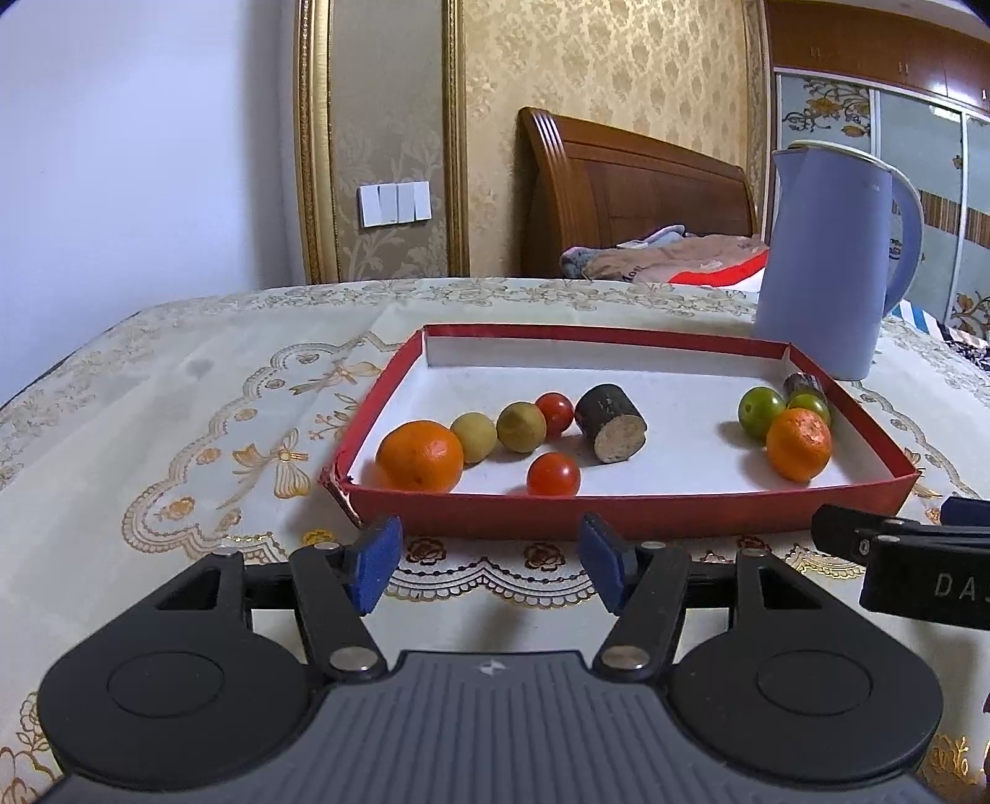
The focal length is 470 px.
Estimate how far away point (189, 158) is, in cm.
65.8
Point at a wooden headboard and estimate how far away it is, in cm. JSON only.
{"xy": [610, 185], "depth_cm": 130.1}
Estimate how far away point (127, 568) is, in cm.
17.4
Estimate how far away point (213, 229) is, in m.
0.76
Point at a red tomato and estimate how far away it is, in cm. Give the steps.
Pixel: (555, 475)
Endpoints: (527, 474), (580, 474)
Span in the image = 580 − 527 = 53 px
Physical span ≈ 2.5 cm
Distance from the camera = focal length × physical span / span in the image = 470 × 2.5 / 53 = 22.2 cm
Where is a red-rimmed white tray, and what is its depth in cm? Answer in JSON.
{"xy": [699, 478], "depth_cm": 24.3}
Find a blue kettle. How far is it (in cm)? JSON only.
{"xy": [826, 291], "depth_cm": 35.2}
